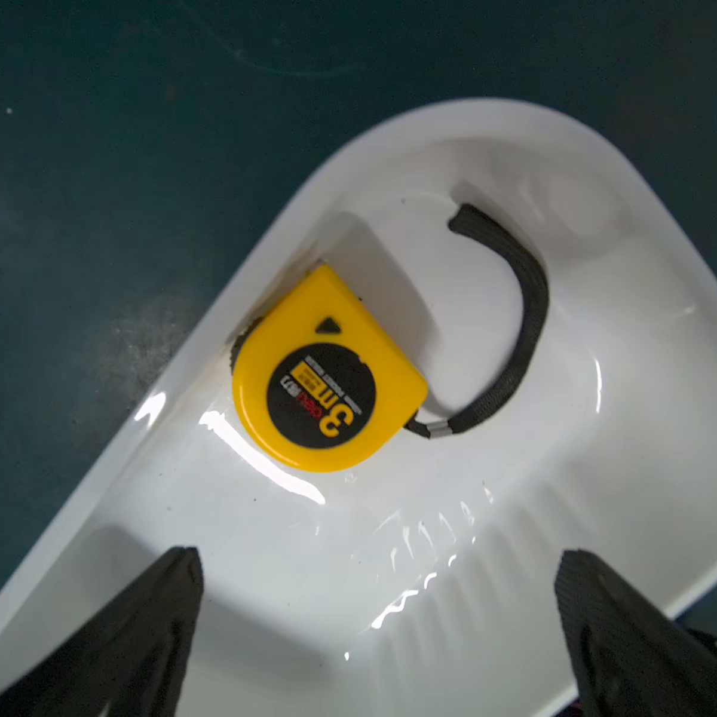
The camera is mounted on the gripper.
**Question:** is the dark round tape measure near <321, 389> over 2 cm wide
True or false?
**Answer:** True.

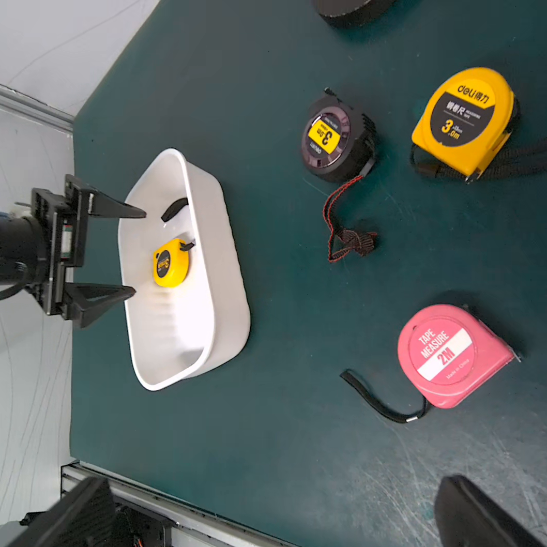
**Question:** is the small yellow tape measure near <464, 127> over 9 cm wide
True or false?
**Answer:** False.

